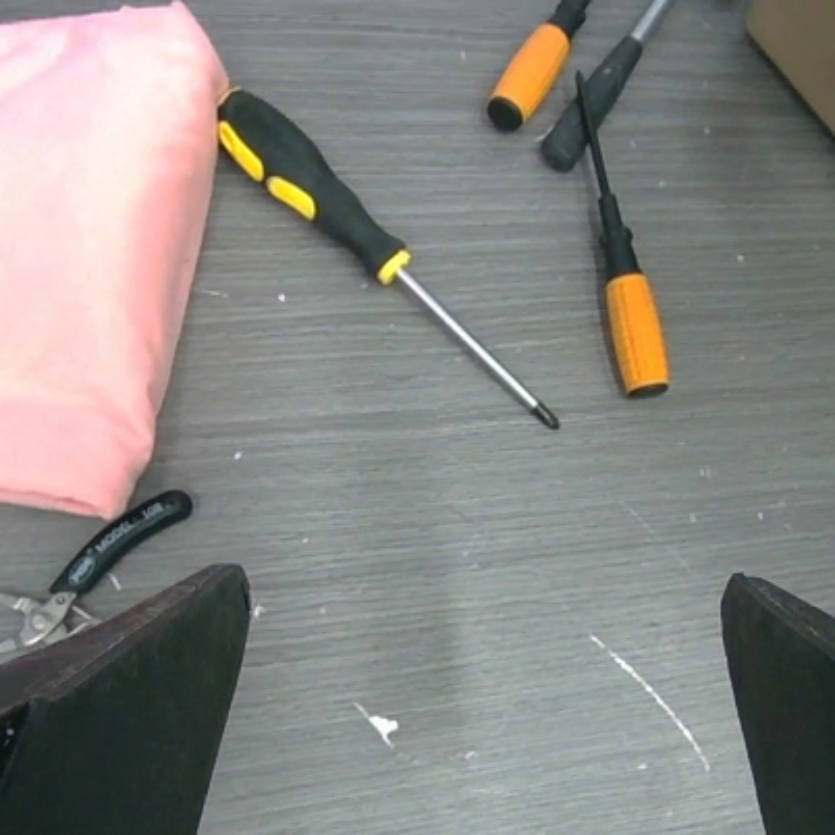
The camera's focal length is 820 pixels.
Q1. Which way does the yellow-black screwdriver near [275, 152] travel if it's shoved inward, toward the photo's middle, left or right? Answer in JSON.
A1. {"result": "right"}

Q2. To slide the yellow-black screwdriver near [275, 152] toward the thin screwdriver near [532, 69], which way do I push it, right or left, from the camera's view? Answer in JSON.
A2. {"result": "right"}

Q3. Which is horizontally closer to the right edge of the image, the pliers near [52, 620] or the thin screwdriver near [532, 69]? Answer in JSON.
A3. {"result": "the thin screwdriver"}

